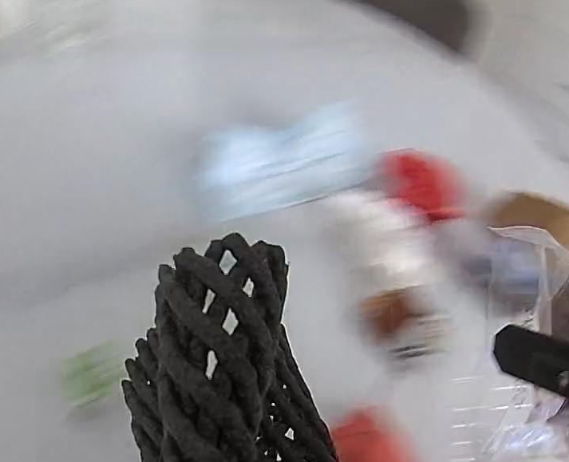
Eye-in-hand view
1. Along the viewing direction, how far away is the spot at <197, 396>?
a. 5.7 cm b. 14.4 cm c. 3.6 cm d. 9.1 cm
d
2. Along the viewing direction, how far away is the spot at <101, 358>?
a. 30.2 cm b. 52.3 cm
a
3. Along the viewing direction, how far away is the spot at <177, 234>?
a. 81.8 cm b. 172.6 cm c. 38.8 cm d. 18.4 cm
c
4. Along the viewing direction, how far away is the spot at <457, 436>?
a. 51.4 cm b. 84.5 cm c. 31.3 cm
c
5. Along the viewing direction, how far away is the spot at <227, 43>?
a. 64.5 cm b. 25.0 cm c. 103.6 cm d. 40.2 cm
a
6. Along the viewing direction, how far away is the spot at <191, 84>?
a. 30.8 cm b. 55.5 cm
b
